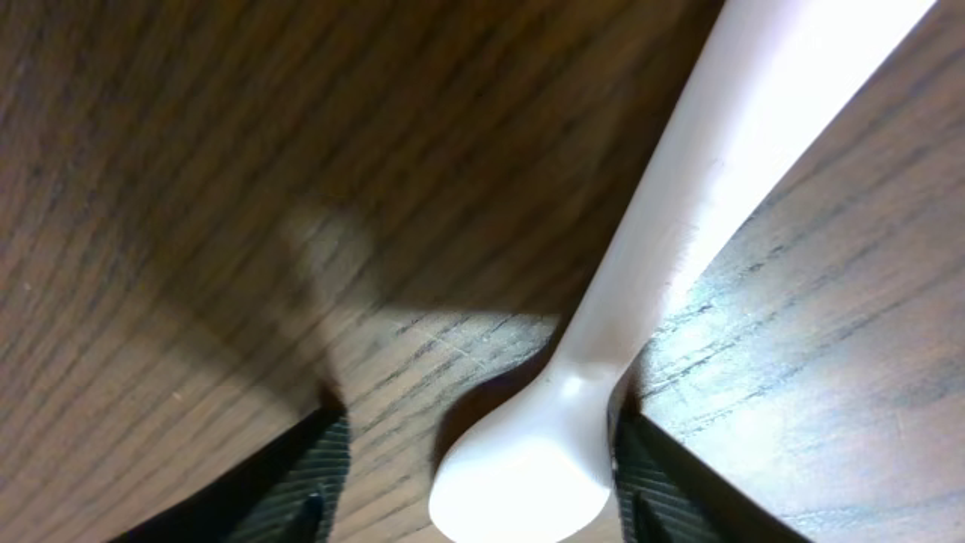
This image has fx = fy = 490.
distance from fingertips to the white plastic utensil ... 80 mm.
